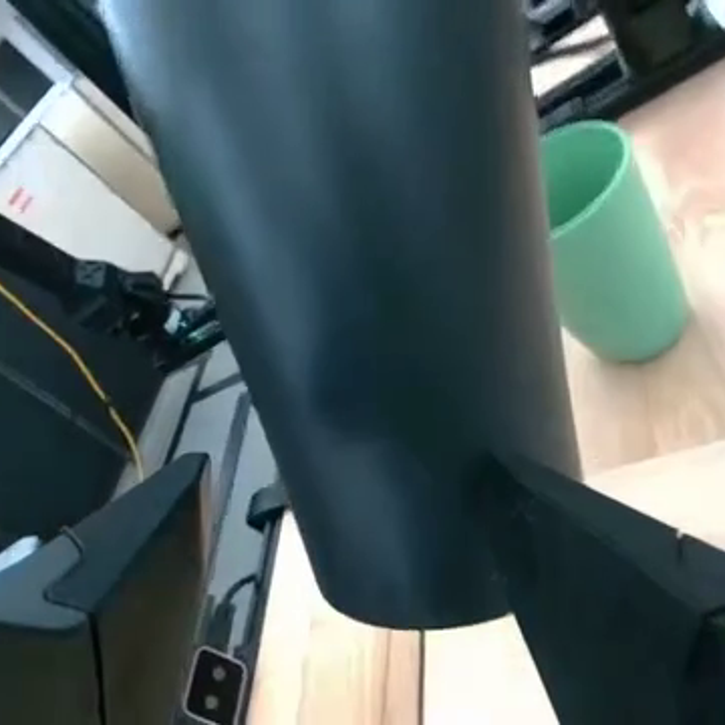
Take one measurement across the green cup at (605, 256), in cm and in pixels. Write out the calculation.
Physical size ≈ 13.7 cm
Opposite edges: (563, 127), (640, 360)
Size in pixels = √((640 − 563)² + (360 − 127)²) = 245 px
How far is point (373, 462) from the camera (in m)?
0.116
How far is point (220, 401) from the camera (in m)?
2.586
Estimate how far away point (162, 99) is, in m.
0.106
